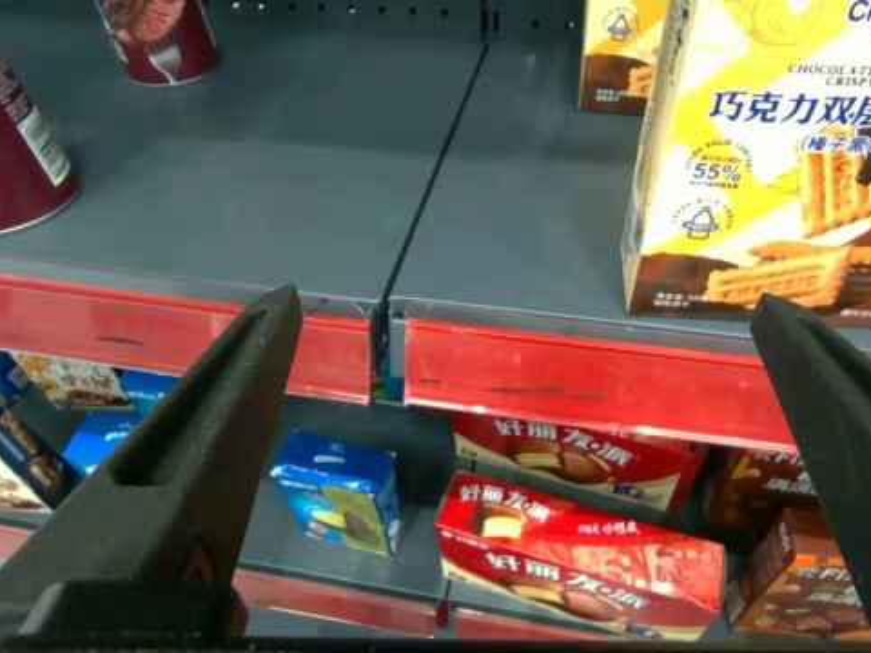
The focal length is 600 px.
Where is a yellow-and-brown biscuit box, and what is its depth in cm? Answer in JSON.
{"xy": [857, 118], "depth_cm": 18.5}
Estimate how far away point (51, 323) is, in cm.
29.2
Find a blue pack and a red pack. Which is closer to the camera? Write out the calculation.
Blue pack: at (106, 427), depth ≈ 55.4 cm
Red pack: at (623, 574), depth ≈ 49.1 cm
Comparison: 49.1 < 55.4
Answer: red pack
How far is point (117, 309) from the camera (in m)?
0.282
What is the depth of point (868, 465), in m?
0.086
